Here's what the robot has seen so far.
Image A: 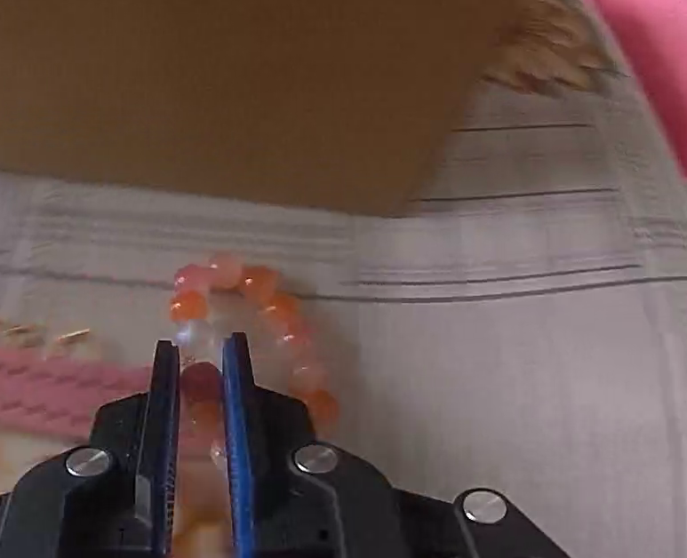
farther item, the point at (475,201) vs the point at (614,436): the point at (475,201)
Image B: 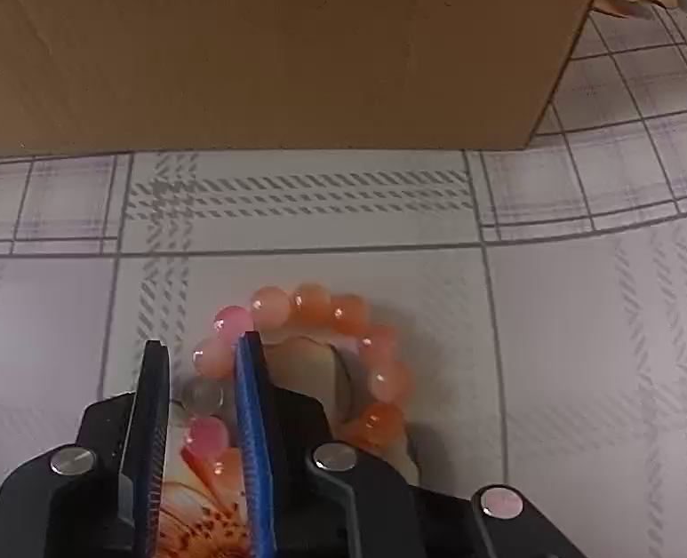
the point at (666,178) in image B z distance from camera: 0.145m
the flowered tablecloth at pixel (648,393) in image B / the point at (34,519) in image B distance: 0.138m
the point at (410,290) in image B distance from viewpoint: 0.141m
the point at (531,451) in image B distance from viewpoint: 0.125m
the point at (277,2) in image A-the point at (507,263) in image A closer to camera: the point at (277,2) in image A
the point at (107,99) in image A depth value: 0.119m
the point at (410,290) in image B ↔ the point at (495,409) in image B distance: 0.037m
